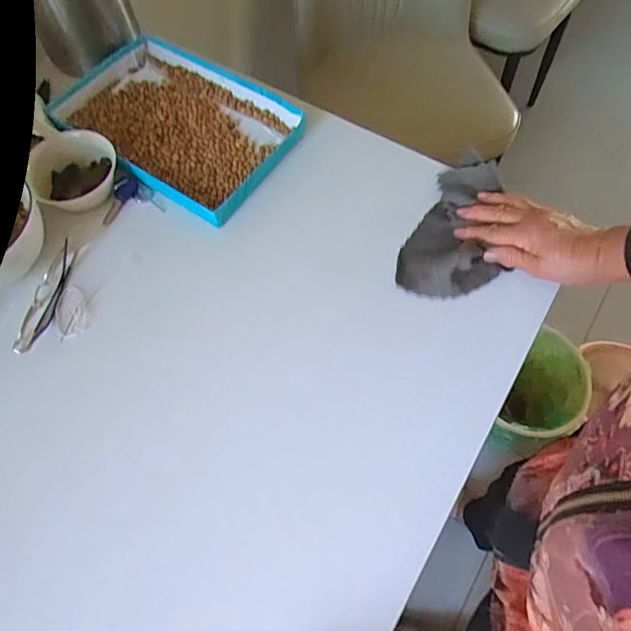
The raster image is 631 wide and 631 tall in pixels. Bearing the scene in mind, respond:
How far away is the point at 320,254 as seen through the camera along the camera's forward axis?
0.594 meters

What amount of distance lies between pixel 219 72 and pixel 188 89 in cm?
4.7

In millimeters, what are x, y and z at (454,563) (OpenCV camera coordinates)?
(318, 569, 1055)

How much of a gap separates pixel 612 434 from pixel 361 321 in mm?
398

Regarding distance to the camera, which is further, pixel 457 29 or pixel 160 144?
pixel 457 29

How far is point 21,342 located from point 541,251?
548mm

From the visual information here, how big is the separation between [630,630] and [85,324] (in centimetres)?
49.4

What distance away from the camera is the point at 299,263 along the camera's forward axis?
599mm

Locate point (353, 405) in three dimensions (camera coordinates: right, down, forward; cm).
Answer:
(5.1, 12.0, 61.7)

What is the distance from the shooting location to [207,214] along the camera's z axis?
526 mm

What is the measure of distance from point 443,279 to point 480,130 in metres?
0.764

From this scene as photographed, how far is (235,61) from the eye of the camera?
1137mm

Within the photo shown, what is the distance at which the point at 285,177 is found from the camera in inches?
22.17

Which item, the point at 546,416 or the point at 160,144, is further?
the point at 546,416

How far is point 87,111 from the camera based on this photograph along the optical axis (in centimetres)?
58.3

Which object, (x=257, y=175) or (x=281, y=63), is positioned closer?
(x=257, y=175)

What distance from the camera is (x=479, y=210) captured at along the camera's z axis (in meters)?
0.532

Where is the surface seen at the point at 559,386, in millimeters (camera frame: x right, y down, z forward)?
(520, 152, 984)

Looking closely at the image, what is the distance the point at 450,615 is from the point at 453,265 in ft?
2.853

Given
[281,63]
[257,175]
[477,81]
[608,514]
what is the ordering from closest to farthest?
[608,514]
[257,175]
[477,81]
[281,63]

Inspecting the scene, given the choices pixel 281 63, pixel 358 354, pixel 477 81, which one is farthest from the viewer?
pixel 281 63

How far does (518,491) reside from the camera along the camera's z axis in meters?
0.375

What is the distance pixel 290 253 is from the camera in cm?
59.4
